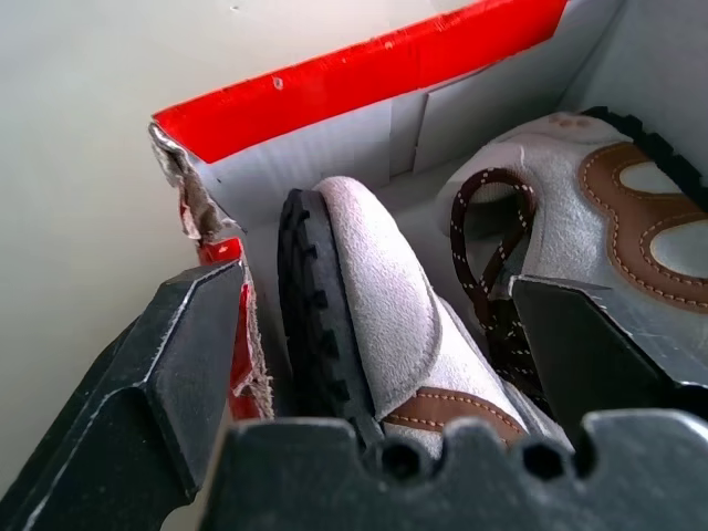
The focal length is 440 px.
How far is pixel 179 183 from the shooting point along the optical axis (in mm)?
107

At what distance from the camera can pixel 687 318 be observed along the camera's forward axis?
10.7 cm

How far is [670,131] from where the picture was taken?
0.426 ft

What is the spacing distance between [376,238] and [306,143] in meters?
0.045

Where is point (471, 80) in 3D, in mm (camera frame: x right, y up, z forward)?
(41, 62, 146)

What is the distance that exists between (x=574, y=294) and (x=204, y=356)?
65 millimetres

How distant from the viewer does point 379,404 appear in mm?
103

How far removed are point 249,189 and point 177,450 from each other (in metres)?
0.102

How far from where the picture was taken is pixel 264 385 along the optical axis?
0.096 m

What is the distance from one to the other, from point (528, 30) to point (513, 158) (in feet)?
0.133

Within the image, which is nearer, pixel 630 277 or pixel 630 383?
pixel 630 383

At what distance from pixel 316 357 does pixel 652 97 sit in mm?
128

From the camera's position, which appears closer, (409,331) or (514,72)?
(409,331)

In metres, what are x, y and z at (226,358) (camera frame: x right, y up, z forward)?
(-0.025, -0.019, 0.088)

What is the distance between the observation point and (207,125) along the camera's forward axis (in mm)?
113

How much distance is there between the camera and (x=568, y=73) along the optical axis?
16.4 cm

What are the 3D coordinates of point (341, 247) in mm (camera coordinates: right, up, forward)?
(-2, 5, 116)

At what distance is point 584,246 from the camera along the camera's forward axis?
0.119 metres

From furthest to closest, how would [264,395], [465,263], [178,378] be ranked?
[465,263], [264,395], [178,378]

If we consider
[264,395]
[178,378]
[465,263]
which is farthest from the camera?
[465,263]

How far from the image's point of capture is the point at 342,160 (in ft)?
0.517

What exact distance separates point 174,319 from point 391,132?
0.111 meters
